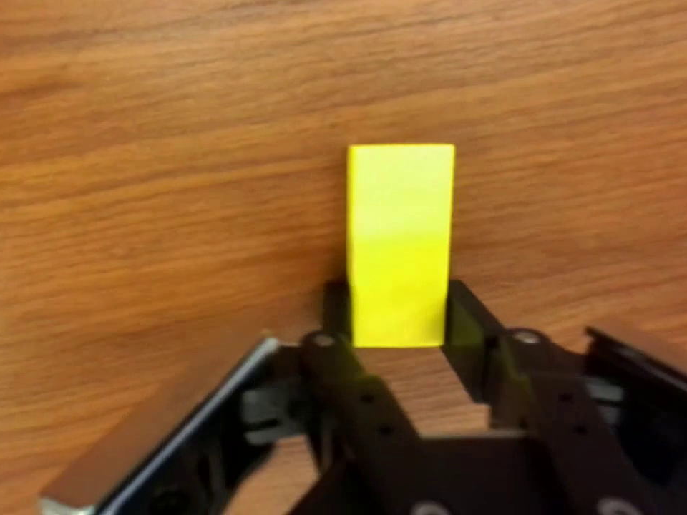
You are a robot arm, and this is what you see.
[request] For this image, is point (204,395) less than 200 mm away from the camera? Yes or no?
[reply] yes
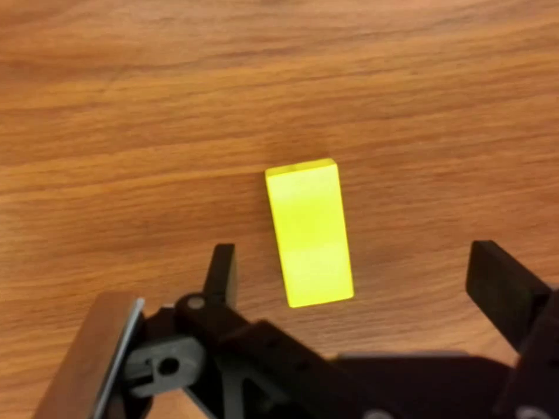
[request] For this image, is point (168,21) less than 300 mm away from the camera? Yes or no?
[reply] yes
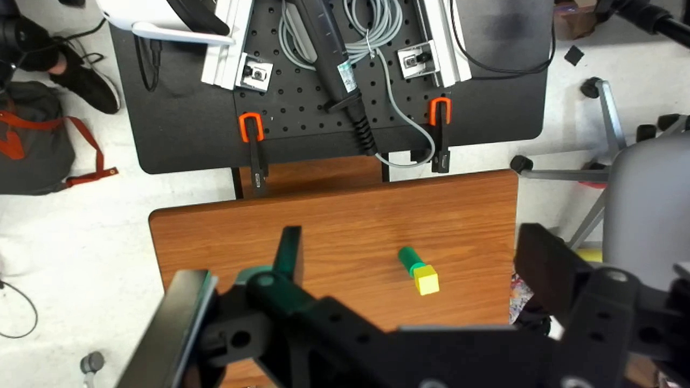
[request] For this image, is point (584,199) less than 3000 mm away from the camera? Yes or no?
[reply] yes
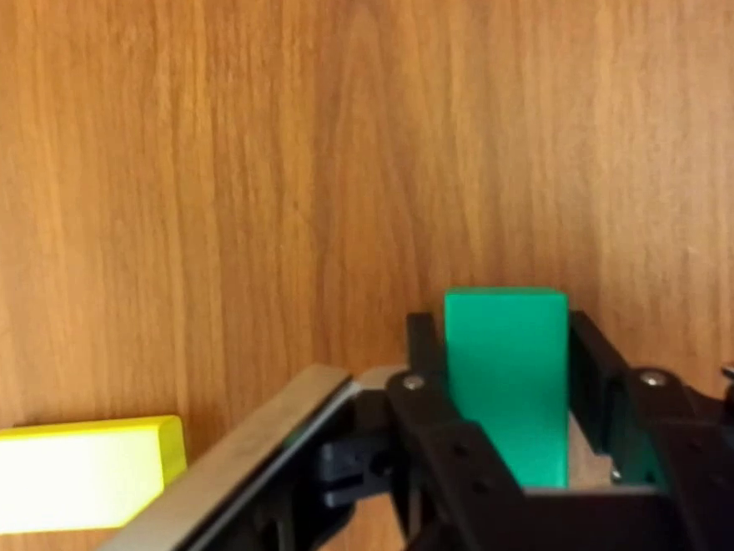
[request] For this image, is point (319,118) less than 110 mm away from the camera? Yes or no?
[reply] no
